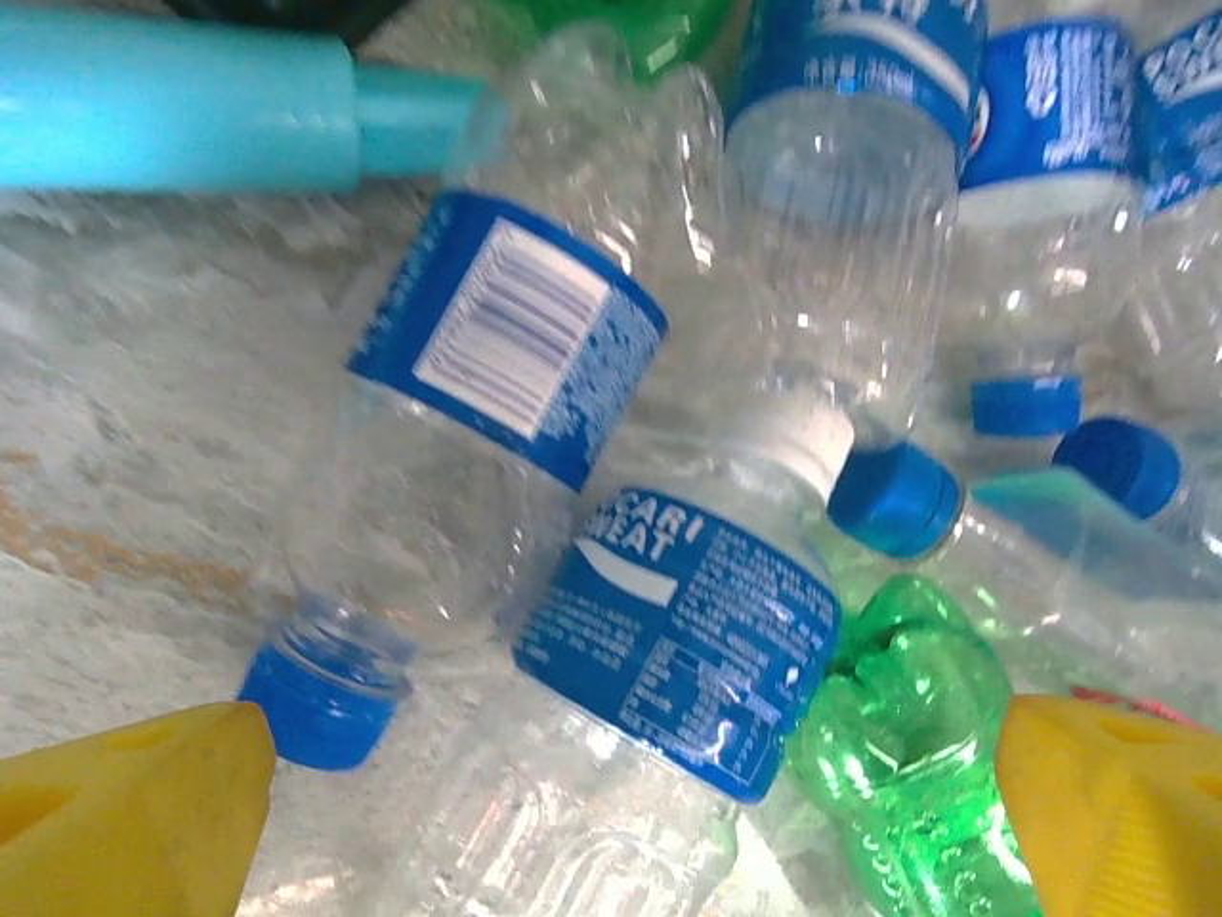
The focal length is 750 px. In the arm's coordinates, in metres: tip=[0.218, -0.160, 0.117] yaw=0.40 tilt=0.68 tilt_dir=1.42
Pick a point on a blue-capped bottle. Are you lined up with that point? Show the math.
Blue-capped bottle: pixel (499, 363)
Spot straight below the gripper: (504, 666)
Gap right in the image ≈ -0.008 m
Gap up in the image ≈ 0.058 m
Image right, in the arm's axes = (cos(yaw), sin(yaw)) = (cos(0.40), sin(0.40)) = (0.921, 0.389)
Image up, in the arm's axes = (-sin(yaw), cos(yaw)) = (-0.389, 0.921)
Move = gap right · image right + gap up · image up = -0.008 · (0.921, 0.389) + 0.058 · (-0.389, 0.921) = (-0.030, 0.050) m
Target = tip + move = (0.218, -0.160) + (-0.030, 0.050) = (0.188, -0.110) m
Distance to move = √((-0.030)² + 0.050²) = 0.058 m
Lined up (within 0.02 m)? 0.058 ≥ 0.02, so no
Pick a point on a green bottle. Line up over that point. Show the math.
Green bottle: pixel (892, 746)
Spot straight below the gripper: (504, 666)
Gap right in the image ≈ 0.087 m
Gap up in the image ≈ -0.020 m
Image right, in the arm's axes = (cos(yaw), sin(yaw)) = (cos(0.40), sin(0.40)) = (0.921, 0.389)
Image up, in the arm's axes = (-sin(yaw), cos(yaw)) = (-0.389, 0.921)
Move = gap right · image right + gap up · image up = 0.087 · (0.921, 0.389) + (-0.020) · (-0.389, 0.921) = (0.088, 0.015) m
Target = tip + move = (0.218, -0.160) + (0.088, 0.015) = (0.306, -0.145) m
Distance to move = √(0.088² + 0.015²) = 0.089 m
Already lined up (within 0.02 m)? 0.089 ≥ 0.02, so no
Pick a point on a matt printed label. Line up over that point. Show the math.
Matt printed label: pixel (676, 625)
Spot straight below the gripper: (504, 666)
Gap right in the image ≈ 0.028 m
Gap up in the image ≈ 0.010 m
Image right, in the arm's axes = (cos(yaw), sin(yaw)) = (cos(0.40), sin(0.40)) = (0.921, 0.389)
Image up, in the arm's axes = (-sin(yaw), cos(yaw)) = (-0.389, 0.921)
Move = gap right · image right + gap up · image up = 0.028 · (0.921, 0.389) + 0.010 · (-0.389, 0.921) = (0.022, 0.020) m
Target = tip + move = (0.218, -0.160) + (0.022, 0.020) = (0.240, -0.140) m
Distance to move = √(0.022² + 0.020²) = 0.030 m
Already lined up (within 0.02 m)? 0.030 ≥ 0.02, so no
